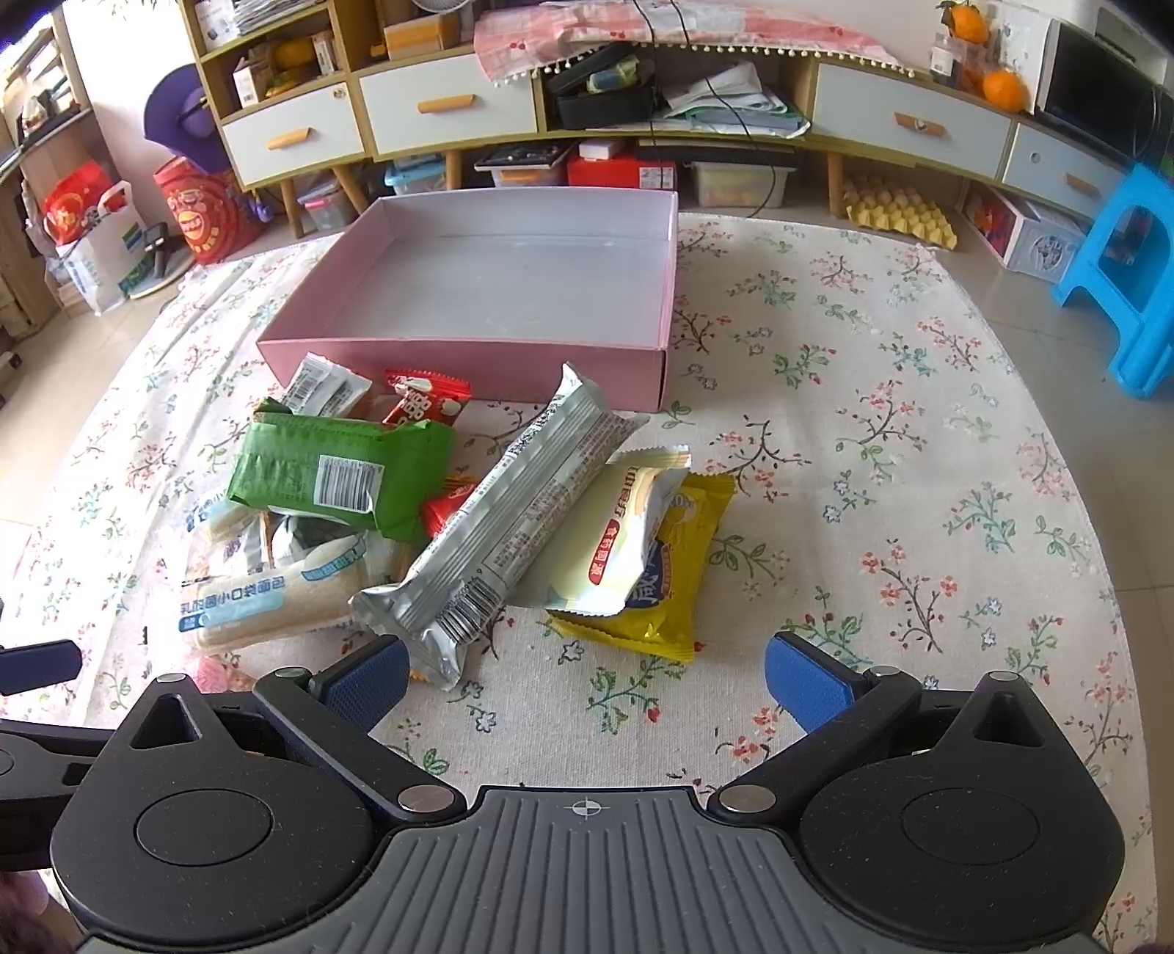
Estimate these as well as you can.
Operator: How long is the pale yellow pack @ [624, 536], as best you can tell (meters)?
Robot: 0.084 meters
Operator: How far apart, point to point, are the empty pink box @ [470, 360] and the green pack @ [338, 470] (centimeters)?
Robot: 9.4 centimeters
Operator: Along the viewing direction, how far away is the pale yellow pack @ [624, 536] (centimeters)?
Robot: 20.3 centimeters
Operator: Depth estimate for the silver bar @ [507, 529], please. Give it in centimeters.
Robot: 19.6 centimeters
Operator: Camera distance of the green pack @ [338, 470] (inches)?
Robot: 8.3 inches
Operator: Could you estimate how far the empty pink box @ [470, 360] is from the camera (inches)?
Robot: 10.6 inches
